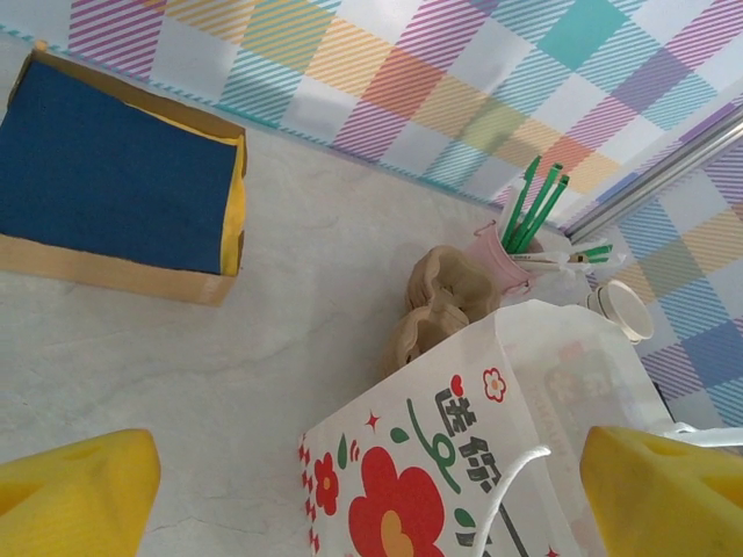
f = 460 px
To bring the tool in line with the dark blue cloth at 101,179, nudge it left.
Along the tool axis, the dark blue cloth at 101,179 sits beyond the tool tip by 13.7 in.
